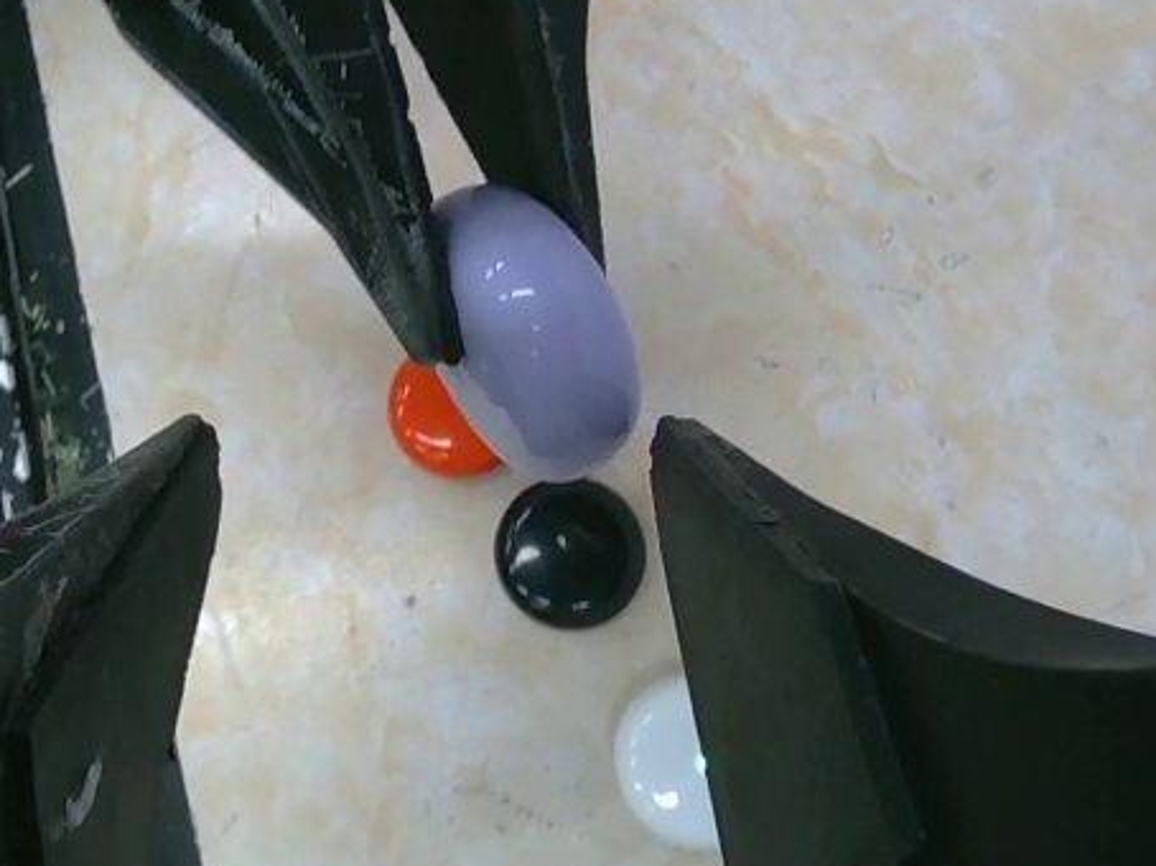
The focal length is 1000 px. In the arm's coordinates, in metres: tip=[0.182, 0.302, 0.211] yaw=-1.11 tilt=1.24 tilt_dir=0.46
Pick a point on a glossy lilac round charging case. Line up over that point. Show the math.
Glossy lilac round charging case: pixel (546, 383)
Spot straight below the gripper: (456, 572)
Offset right in the picture ≈ 0.015 m
Offset up in the picture ≈ 0.005 m
Picture right, in the arm's axes = (cos(yaw), sin(yaw)) = (cos(-1.11), sin(-1.11)) = (0.445, -0.896)
Picture up, in the arm's axes = (-sin(yaw), cos(yaw)) = (0.896, 0.445)
Move = offset right × picture right + offset up × picture up = 0.015 × (0.445, -0.896) + 0.005 × (0.896, 0.445) = (0.011, -0.011) m
Target = tip + move = (0.182, 0.302) + (0.011, -0.011) = (0.193, 0.291) m
Length of the move = √(0.011² + (-0.011)²) = 0.016 m
Lined up to begin with (within 0.02 m)? 0.016 < 0.02, so yes
